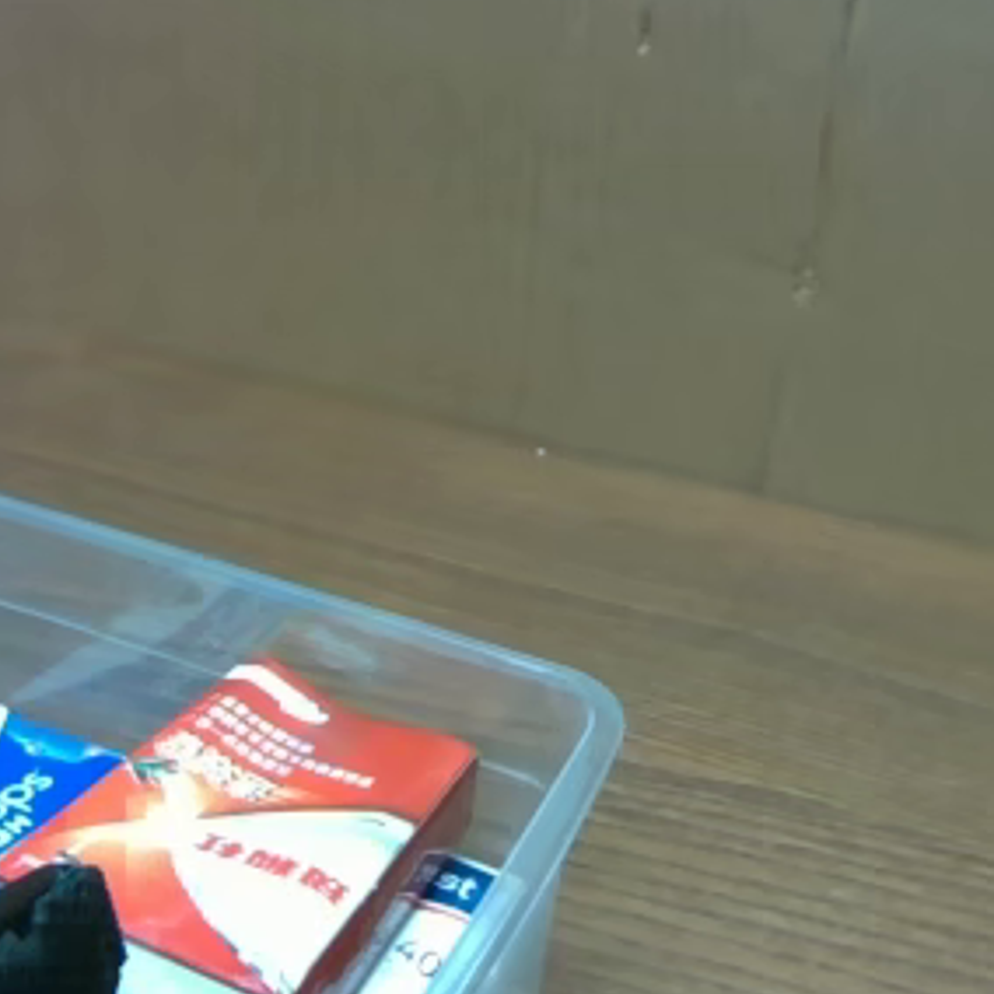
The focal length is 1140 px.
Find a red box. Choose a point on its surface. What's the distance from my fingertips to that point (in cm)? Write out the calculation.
Where the fingertips would meet: pixel (638, 930), depth ≈ 9.5 cm
Red box: pixel (267, 831), depth ≈ 25.3 cm
Ahead = object depth - fingertip depth = 25.3 - 9.5 = 15.8 cm
Right of the fingertips ≈ -8.3 cm
Down from the fingertips ≈ 3.6 cm
Total distance = √(ahead² + right² + down²) = √(15.8² + (-8.3)² + 3.6²) = 18.2 cm
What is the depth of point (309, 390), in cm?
70.5
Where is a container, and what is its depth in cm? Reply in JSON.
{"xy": [1, 603], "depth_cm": 33.7}
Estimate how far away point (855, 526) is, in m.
0.62
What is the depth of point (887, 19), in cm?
53.7
